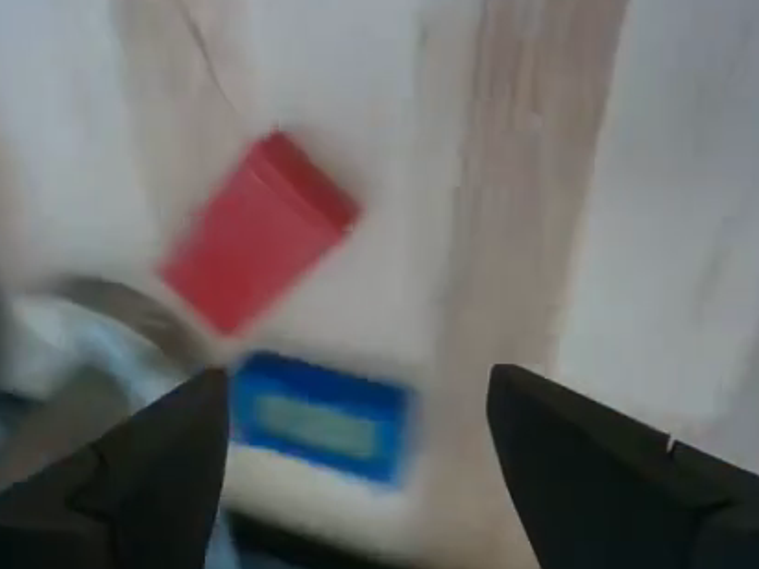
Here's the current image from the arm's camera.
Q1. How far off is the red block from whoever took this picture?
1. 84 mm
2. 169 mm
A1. 2

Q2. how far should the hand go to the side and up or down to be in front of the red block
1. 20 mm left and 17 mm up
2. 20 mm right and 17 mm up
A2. 1

